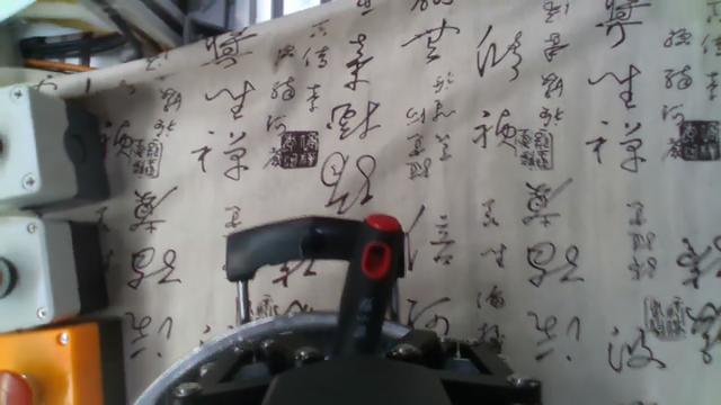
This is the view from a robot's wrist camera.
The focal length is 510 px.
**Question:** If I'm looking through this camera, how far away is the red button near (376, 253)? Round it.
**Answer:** 25 cm

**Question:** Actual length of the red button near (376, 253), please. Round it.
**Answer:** 2 cm

